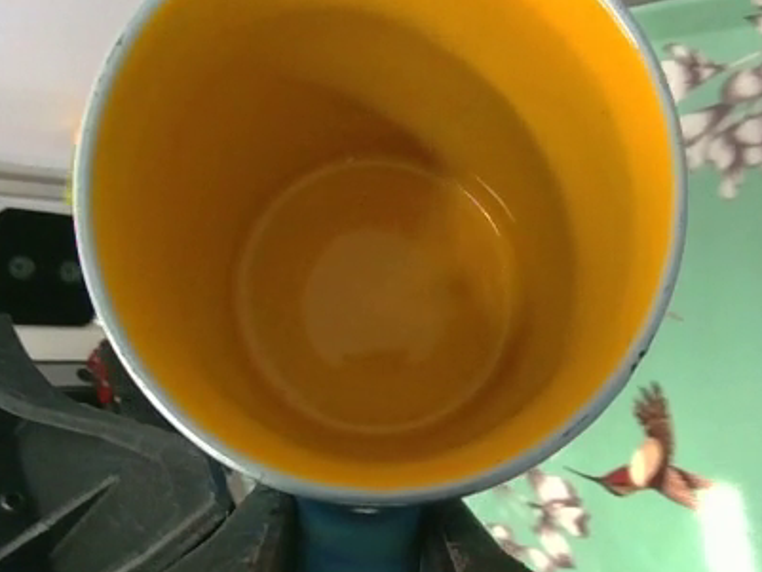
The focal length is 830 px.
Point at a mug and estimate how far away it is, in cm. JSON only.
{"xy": [377, 168], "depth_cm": 14.8}
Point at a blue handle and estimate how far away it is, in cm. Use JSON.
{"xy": [360, 540], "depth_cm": 12.1}
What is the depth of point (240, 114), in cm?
12.7
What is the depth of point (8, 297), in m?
0.28
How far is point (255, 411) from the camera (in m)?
0.13
